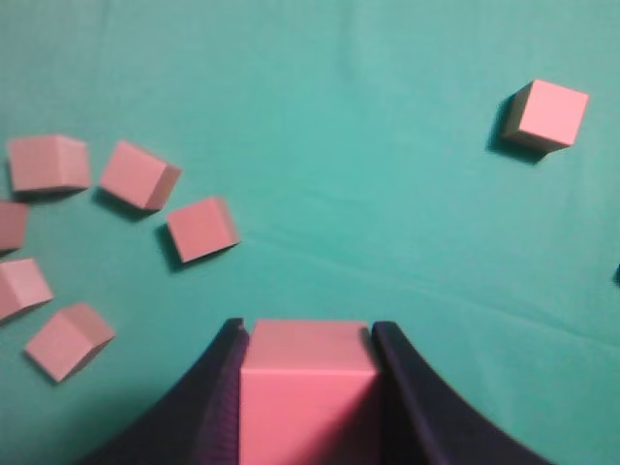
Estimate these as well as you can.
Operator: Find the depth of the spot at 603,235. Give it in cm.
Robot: 28.9 cm.
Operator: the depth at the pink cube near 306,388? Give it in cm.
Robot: 9.7 cm.
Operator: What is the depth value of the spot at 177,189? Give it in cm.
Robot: 29.7 cm.
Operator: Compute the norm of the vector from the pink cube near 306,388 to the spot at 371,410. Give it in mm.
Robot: 14 mm.
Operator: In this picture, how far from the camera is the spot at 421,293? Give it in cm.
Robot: 29.6 cm.
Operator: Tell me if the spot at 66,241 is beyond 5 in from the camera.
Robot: Yes.
